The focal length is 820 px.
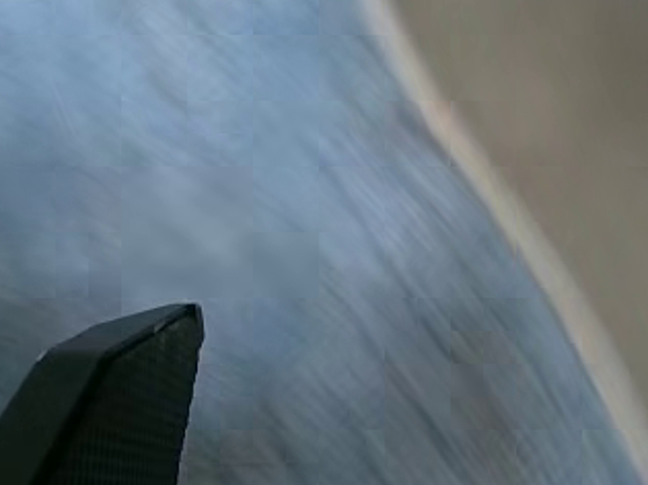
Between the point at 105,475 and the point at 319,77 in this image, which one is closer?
the point at 105,475

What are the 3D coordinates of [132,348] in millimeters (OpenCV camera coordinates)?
(-19, 11, 82)

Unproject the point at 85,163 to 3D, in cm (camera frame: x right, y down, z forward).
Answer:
(-4.3, -1.4, 15.1)

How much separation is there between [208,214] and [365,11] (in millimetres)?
60

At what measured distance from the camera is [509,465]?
136mm

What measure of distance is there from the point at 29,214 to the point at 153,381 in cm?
6.8

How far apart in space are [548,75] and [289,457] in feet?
0.37

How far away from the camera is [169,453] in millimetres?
94

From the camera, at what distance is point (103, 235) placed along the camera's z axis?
14.4 cm

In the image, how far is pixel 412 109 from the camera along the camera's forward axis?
166mm

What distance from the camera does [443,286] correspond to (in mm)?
146

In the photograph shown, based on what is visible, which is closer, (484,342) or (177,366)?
(177,366)

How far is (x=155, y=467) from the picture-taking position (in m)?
0.09

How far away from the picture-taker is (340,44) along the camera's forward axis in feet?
0.56

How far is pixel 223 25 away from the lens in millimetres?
166

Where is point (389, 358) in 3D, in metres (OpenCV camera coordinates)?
(0.011, 0.020, 0.139)

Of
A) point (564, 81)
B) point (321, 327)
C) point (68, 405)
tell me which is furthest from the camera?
point (564, 81)

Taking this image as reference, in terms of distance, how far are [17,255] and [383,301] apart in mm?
62

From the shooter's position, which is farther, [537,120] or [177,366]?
[537,120]

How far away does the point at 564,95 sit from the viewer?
0.629 ft

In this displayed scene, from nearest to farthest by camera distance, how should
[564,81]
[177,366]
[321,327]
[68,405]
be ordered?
[68,405] → [177,366] → [321,327] → [564,81]
